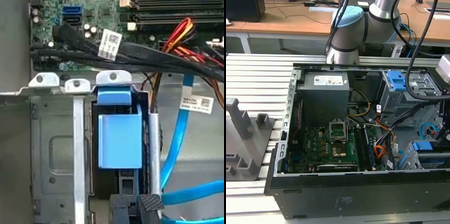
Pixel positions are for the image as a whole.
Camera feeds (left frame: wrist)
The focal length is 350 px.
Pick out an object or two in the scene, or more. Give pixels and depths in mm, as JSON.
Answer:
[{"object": "perforated grey cage", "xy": [56, 162], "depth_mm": 329}]

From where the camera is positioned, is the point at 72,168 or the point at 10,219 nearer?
the point at 10,219

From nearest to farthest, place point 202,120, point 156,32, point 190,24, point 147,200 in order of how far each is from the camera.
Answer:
point 147,200 < point 190,24 < point 156,32 < point 202,120

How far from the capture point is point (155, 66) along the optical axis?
0.244 metres

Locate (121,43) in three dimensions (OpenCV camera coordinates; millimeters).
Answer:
(6, -47, 235)

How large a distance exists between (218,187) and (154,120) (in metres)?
0.068

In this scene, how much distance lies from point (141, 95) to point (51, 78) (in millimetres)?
47

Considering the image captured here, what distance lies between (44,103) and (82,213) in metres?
0.168

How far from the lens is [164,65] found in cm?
24.2

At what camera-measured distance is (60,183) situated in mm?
329

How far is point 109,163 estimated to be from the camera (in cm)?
17.1

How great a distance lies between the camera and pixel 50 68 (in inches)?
12.21

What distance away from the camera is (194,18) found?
293 mm

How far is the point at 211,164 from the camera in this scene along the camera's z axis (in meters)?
0.329

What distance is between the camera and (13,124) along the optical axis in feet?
0.882

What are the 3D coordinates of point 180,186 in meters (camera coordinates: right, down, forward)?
(0.064, 0.069, 0.331)

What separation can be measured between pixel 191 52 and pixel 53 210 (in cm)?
19.1

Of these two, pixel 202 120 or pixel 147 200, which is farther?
pixel 202 120
